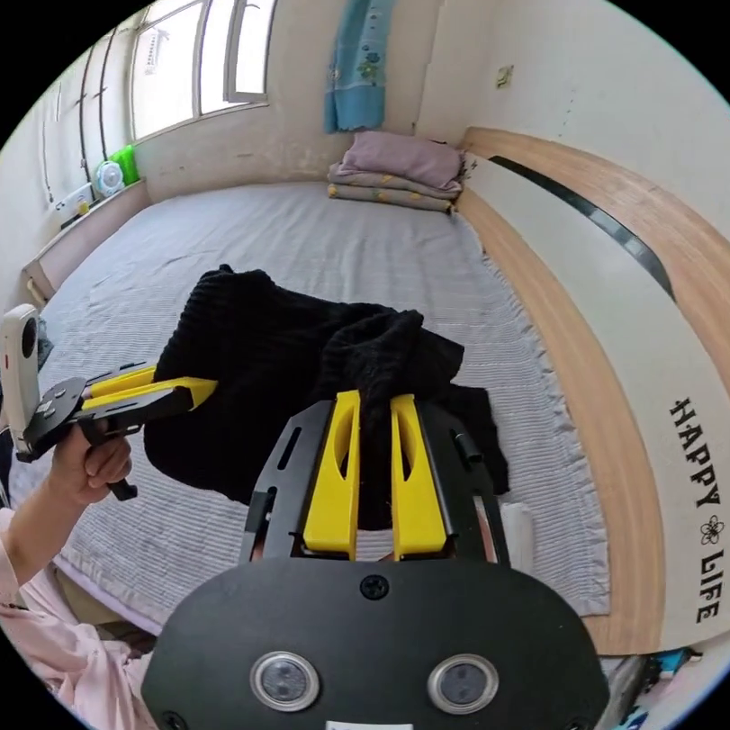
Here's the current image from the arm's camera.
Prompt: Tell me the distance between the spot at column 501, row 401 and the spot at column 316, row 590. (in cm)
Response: 44.5 cm

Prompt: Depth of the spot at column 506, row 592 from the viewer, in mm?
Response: 34 mm

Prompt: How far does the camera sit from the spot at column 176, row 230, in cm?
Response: 80.0 cm

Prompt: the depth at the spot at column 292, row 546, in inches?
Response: 2.1 in

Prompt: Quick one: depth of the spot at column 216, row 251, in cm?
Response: 66.3 cm

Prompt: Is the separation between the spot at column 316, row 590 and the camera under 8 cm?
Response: yep

